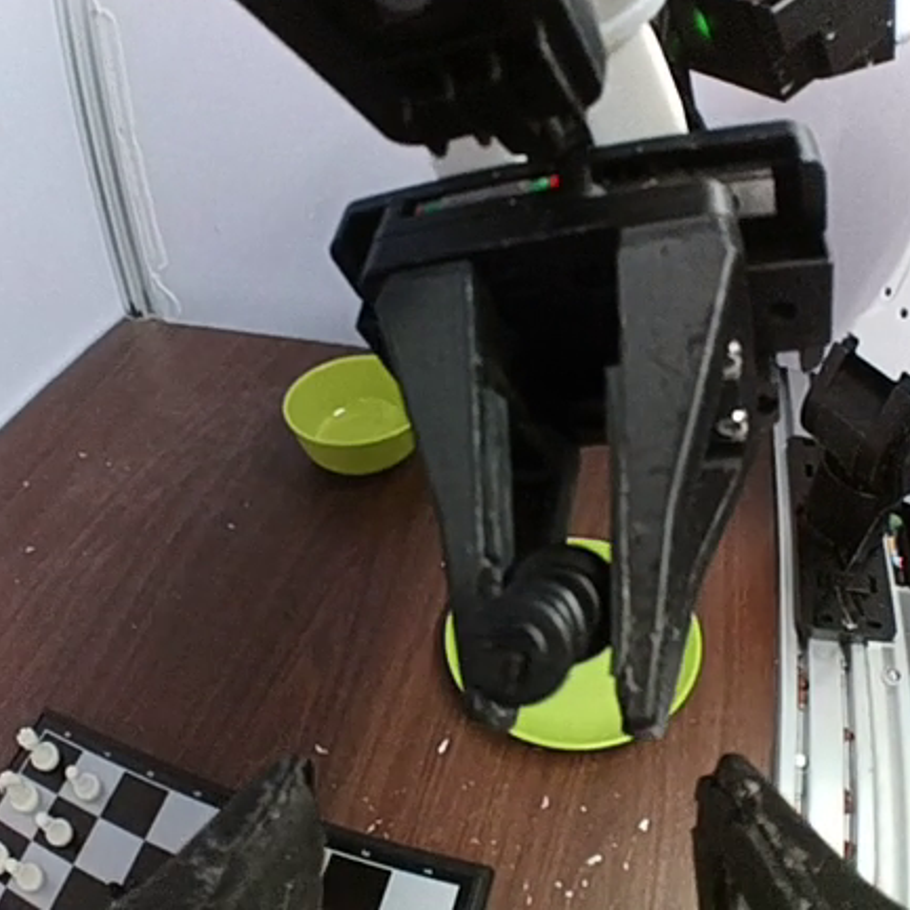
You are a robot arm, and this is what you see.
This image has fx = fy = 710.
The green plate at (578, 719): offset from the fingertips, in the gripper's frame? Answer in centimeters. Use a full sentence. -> Measured from the fingertips in gripper coordinates, the green plate at (578, 719) lies 3.9 centimetres to the right, 21.2 centimetres down and 20.6 centimetres forward.
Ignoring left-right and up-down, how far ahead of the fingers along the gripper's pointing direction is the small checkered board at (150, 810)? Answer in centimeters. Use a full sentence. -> The remaining forward travel before the fingers are even with the small checkered board is 12.9 centimetres.
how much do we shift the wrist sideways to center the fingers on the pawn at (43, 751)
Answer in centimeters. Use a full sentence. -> The lateral move that lines the hand up with the pawn at (43, 751) is 26.2 centimetres to the left.
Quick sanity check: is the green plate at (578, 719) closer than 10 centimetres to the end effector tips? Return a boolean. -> False
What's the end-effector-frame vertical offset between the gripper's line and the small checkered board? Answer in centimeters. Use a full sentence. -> In the wrist view, the vertical jog that puts the tool tip in line with the small checkered board is 22.2 centimetres down.
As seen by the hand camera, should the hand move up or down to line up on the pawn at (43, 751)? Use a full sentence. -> In the camera picture, the vertical way to aim at the pawn at (43, 751) is down.
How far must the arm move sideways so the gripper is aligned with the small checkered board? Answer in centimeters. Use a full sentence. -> To line the gripper up with the small checkered board, it needs to move 18.8 centimetres to the left.
